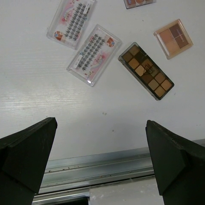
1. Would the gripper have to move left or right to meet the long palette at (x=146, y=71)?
Right.
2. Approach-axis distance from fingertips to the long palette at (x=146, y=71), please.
206 millimetres.
